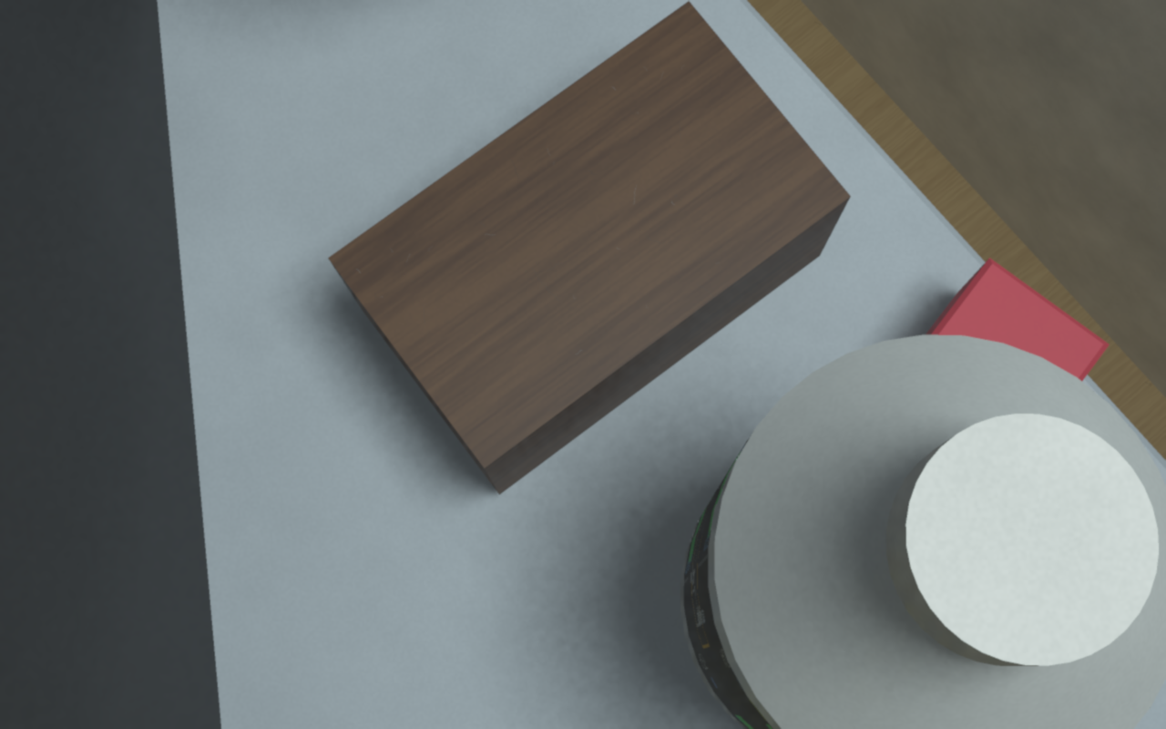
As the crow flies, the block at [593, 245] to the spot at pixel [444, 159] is 64 mm.
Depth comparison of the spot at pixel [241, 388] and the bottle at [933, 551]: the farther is the spot at pixel [241, 388].
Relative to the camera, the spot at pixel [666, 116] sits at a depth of 296 mm.
